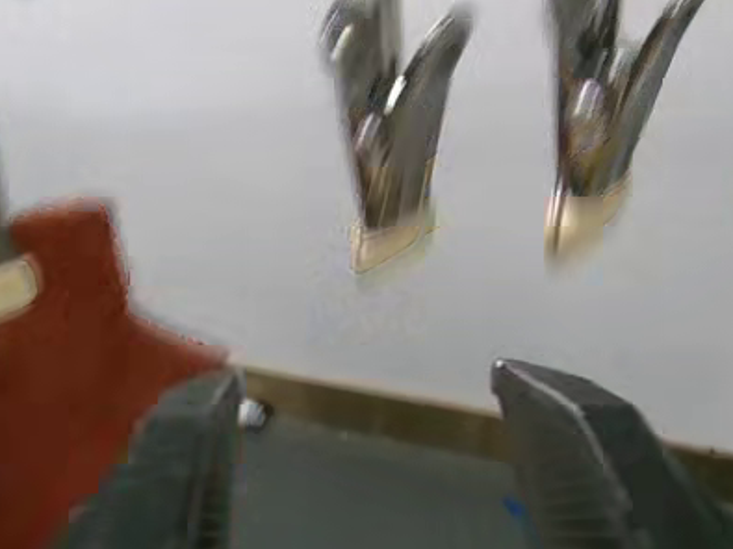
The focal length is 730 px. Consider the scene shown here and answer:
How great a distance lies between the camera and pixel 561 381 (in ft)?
0.30

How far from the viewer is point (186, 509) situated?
0.07 m

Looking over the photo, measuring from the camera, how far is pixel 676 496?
0.227 ft

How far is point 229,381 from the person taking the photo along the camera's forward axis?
9.1cm

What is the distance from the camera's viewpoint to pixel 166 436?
0.247ft

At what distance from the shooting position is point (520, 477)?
9.4cm

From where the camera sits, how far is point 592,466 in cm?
7.4

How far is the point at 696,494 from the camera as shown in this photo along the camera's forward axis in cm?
7.0
